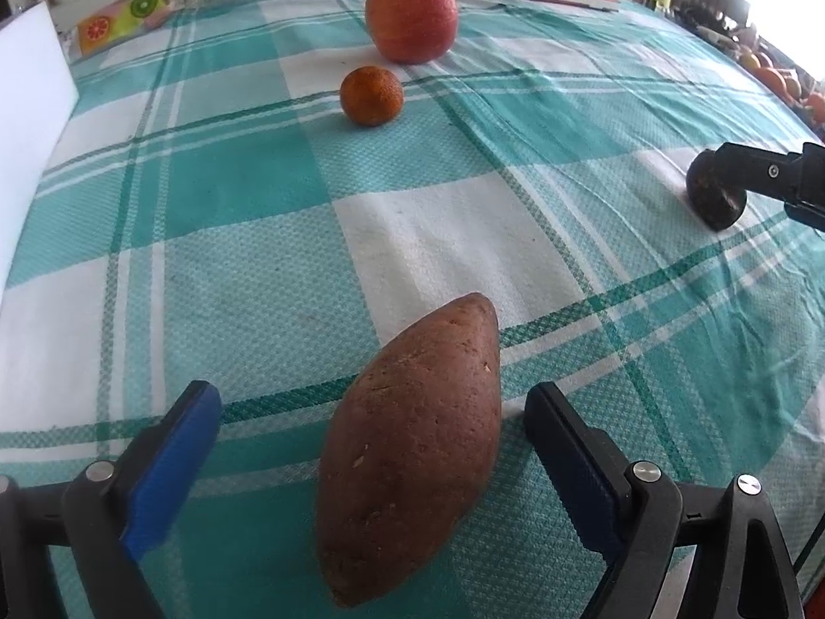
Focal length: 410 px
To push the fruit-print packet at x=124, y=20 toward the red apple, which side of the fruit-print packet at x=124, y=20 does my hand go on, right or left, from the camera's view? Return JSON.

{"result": "left"}

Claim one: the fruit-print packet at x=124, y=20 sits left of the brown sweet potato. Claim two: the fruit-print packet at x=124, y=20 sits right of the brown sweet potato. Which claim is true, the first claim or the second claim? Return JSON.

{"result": "the first claim"}

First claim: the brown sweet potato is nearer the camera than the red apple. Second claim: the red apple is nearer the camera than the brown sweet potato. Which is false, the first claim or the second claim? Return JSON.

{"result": "the second claim"}

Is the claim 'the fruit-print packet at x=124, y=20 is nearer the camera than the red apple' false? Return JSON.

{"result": "yes"}

